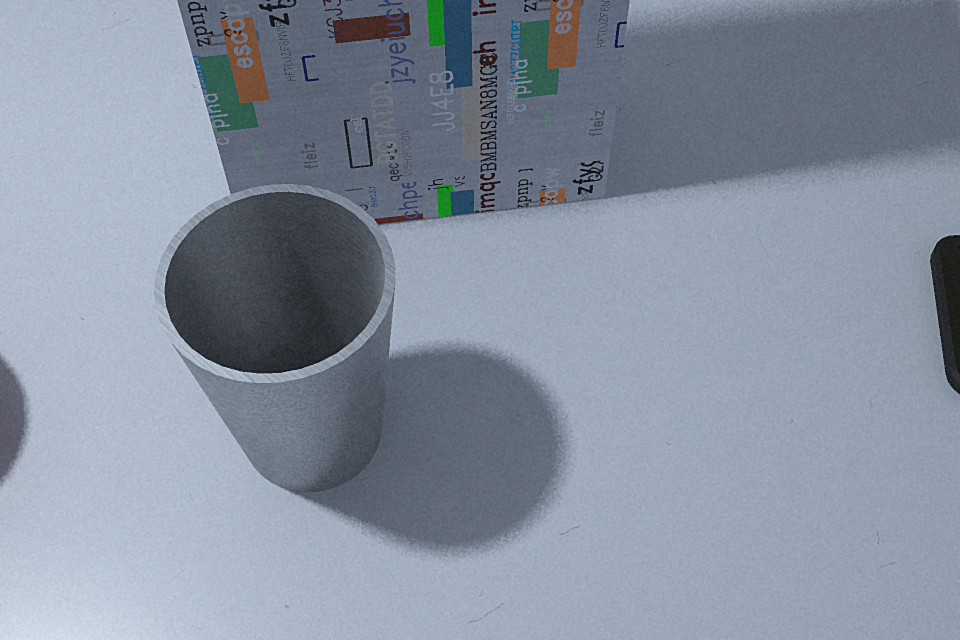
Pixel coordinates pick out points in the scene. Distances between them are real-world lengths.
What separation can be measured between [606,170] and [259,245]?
5.87 inches

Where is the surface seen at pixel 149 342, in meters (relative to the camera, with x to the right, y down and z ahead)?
(-0.121, 0.008, 0.461)

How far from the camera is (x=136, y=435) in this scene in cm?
44.0

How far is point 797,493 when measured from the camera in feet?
1.40

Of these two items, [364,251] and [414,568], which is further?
[414,568]

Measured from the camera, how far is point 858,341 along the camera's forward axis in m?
0.46

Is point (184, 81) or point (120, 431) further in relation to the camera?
point (184, 81)

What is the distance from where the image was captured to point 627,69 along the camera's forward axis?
0.53 metres

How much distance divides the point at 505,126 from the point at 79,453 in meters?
0.19

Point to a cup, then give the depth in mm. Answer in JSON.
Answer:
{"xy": [281, 315], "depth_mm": 423}

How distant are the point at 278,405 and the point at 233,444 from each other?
86 mm

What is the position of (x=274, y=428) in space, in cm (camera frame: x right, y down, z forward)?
(-6.1, 3.2, 37.5)

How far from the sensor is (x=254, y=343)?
1.395ft

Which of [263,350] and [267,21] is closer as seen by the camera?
[267,21]

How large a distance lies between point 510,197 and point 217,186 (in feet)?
0.38

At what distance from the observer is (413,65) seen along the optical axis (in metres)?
0.42

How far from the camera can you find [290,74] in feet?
1.36

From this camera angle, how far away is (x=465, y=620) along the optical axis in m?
0.40
